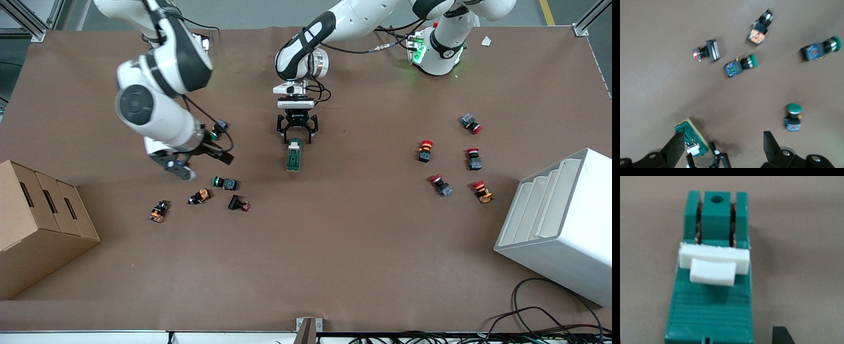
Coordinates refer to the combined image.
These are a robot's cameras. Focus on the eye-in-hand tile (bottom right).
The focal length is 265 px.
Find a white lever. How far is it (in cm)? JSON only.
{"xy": [715, 265], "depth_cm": 13.9}
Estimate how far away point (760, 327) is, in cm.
16.2
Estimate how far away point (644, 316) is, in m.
0.168
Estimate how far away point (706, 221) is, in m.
0.167
